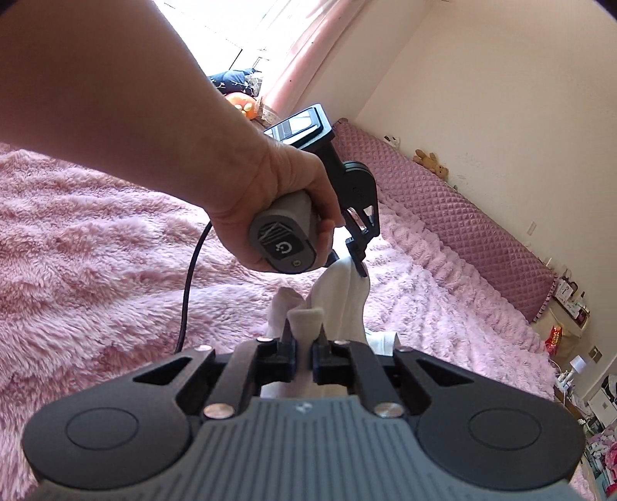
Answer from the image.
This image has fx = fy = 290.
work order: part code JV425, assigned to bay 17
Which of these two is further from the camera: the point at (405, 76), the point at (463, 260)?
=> My answer is the point at (405, 76).
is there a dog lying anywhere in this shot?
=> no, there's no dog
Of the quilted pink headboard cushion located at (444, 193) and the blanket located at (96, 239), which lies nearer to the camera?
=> The blanket is the nearer one.
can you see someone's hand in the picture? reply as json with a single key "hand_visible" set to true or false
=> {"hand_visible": true}
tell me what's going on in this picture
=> a person's hand grips a dark handheld device over a fluffy pink bed, with some white fabric between black gripper jaws in the foreground.
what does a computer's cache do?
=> it keeps recently or often used data close at hand so it can be fetched faster.
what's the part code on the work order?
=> the part code is JV425.
